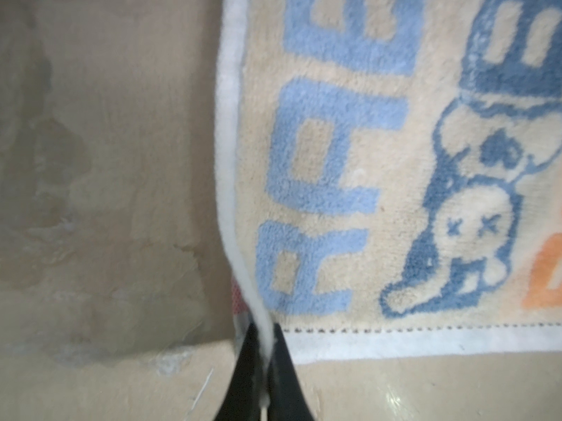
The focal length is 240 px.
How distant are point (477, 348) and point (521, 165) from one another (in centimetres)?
8.3

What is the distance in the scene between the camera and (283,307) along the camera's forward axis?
9.4 cm

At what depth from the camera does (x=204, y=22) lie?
6.9 centimetres

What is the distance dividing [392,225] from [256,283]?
55 millimetres

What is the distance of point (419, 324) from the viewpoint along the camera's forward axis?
10.8cm

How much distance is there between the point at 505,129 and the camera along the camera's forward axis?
8.8 centimetres

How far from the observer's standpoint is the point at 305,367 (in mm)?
71

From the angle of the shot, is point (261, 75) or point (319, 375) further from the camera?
point (319, 375)

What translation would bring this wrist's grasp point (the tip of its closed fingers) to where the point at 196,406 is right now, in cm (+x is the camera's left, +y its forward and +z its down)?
(3.2, 1.1, 3.4)

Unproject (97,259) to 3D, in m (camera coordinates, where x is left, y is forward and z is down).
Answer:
(0.067, 0.082, 0.016)

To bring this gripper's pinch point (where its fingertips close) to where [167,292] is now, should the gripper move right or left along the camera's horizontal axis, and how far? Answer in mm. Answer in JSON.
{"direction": "left", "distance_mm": 38}

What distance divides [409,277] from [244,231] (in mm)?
68

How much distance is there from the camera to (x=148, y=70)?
7.0 cm

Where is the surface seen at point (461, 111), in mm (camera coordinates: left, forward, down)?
(-61, 83, -32)

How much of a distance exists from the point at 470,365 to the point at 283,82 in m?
0.16

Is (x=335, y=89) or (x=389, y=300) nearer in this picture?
(x=335, y=89)

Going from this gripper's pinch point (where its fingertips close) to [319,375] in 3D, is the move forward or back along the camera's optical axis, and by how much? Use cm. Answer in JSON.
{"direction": "forward", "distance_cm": 1.9}

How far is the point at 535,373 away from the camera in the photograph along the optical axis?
14.4cm

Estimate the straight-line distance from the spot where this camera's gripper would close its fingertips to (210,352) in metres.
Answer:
0.03

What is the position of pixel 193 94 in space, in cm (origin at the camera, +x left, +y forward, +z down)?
(2.9, 7.4, -3.5)

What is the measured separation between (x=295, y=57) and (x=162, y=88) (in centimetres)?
4.3

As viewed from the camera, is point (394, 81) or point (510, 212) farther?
point (510, 212)

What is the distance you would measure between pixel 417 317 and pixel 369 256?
0.04 meters

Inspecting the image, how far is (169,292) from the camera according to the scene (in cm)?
9.0

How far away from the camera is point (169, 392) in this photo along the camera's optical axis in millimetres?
102
